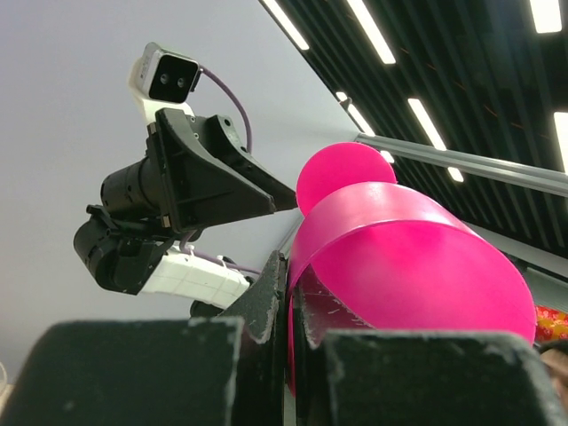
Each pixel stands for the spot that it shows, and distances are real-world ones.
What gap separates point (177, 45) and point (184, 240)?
46.3 centimetres

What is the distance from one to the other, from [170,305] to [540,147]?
96.16 inches

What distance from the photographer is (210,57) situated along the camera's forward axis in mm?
717

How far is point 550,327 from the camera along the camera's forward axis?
9.158ft

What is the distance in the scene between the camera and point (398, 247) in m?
0.166

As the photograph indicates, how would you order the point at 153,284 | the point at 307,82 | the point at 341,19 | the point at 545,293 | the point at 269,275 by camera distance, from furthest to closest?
the point at 545,293 → the point at 341,19 → the point at 307,82 → the point at 153,284 → the point at 269,275

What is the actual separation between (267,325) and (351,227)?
0.040m

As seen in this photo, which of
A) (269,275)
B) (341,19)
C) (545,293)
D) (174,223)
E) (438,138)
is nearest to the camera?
(269,275)

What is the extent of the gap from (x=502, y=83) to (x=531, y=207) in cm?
139.2

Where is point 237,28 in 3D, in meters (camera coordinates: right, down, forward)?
(-0.108, -0.389, 0.726)

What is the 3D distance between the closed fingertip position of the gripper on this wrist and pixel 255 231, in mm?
790

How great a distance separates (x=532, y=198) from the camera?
278.3cm

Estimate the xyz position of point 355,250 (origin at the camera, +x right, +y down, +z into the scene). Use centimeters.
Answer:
(3.3, 1.8, 17.2)

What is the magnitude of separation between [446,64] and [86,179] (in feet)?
7.293

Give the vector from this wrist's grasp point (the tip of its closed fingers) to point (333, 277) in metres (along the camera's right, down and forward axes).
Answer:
(0.020, 0.011, 0.013)

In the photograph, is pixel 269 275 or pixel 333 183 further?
pixel 333 183

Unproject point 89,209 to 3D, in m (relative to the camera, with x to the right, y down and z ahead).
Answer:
(-0.216, -0.005, 0.373)

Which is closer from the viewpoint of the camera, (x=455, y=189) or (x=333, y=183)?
(x=333, y=183)

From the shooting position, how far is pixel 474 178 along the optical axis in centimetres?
312.6

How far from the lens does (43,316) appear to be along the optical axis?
724 mm

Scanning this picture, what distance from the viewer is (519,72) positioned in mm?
1850

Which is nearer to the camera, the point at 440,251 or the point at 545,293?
the point at 440,251

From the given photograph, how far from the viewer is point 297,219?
39.37 inches

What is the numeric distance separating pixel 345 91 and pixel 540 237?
2.277 m

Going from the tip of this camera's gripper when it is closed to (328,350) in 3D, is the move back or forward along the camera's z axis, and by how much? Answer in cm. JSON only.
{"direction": "back", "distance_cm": 11.3}

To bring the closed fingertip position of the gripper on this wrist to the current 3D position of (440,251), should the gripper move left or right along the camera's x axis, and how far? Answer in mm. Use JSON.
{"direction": "right", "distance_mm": 65}

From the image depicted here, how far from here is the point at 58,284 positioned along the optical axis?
2.354ft
